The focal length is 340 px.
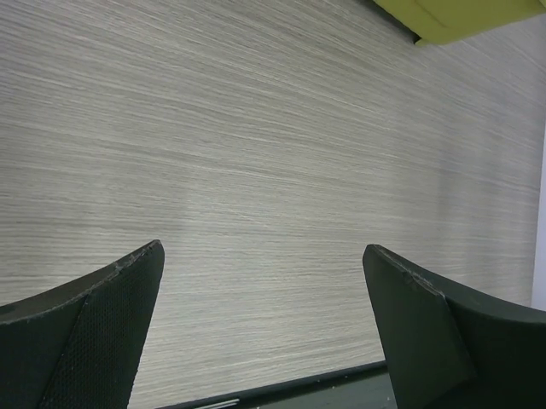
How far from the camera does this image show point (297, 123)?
0.370m

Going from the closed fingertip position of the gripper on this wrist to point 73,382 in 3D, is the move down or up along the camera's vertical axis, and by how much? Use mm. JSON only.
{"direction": "down", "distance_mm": 23}

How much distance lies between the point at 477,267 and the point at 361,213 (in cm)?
30.9

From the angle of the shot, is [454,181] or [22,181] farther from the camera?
[454,181]

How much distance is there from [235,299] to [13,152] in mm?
222

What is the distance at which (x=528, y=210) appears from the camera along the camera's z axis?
0.688 meters

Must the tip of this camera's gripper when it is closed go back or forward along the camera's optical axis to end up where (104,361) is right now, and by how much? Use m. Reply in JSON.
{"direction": "back", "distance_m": 0.057}

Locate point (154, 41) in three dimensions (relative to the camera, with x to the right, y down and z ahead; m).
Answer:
(-0.103, -0.143, 0.288)

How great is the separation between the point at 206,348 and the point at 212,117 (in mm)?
222

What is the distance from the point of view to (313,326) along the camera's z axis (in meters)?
0.391

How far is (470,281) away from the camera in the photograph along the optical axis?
573mm

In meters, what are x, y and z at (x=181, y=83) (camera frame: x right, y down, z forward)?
(-0.083, -0.111, 0.301)

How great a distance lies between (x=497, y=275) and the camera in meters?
0.627

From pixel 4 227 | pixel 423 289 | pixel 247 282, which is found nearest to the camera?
pixel 423 289

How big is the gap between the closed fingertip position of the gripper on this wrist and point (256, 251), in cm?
20.1

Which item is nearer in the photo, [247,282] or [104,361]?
[104,361]

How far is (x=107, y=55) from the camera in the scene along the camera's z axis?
10.58 inches

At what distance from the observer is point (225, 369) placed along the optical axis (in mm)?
332

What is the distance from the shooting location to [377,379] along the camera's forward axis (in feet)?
1.482

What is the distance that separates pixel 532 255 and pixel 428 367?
0.804m

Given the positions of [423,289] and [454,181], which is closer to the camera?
[423,289]

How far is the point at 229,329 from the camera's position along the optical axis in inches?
13.11

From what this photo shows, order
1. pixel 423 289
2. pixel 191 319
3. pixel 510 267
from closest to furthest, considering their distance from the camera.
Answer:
pixel 423 289 < pixel 191 319 < pixel 510 267

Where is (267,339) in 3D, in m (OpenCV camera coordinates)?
(-0.007, 0.143, 0.357)

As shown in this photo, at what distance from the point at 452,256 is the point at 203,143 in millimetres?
446

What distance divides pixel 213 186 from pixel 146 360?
166 millimetres

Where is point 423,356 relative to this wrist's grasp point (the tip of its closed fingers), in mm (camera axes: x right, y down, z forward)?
(45, 24, -56)
